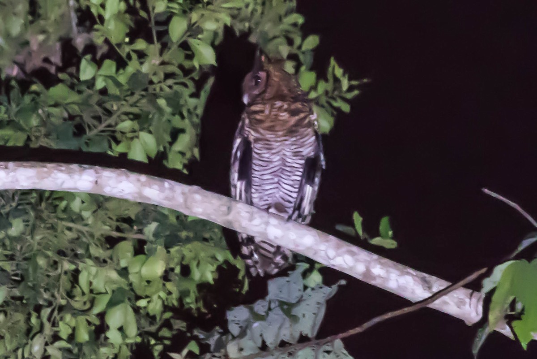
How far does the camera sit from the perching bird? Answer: Around 869 millimeters.
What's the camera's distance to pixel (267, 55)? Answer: Roughly 790 millimeters from the viewpoint.
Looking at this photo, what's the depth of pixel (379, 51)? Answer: I'd say 762 millimeters.
